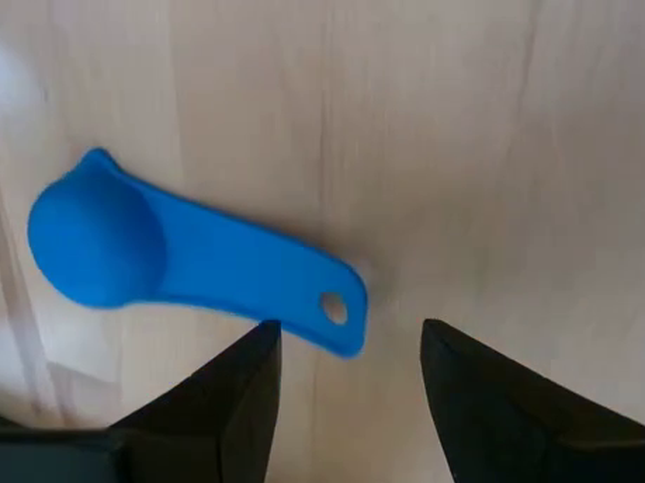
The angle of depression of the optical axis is 59 degrees.
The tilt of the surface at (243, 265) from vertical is 88 degrees.
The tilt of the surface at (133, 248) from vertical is 38 degrees.
